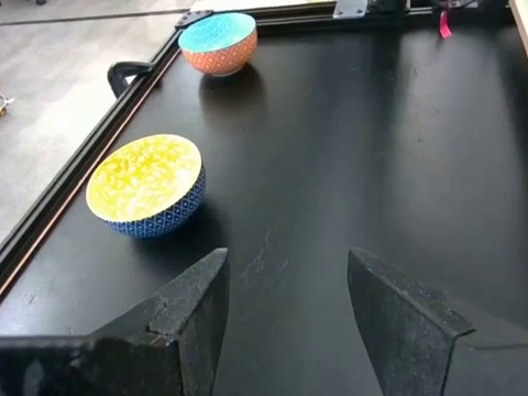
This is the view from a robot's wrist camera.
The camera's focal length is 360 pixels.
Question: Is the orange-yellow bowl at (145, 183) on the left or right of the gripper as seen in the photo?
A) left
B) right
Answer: A)

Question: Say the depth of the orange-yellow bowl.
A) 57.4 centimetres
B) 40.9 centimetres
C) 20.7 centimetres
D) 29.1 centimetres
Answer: B)

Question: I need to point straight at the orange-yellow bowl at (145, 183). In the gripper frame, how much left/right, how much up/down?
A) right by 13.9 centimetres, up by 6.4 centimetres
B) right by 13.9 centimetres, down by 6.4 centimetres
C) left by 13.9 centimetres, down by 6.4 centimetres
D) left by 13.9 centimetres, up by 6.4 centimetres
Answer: C)

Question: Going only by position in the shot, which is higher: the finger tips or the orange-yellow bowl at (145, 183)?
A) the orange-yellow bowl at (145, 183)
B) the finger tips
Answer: A)

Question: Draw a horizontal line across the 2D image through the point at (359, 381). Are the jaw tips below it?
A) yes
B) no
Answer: B)

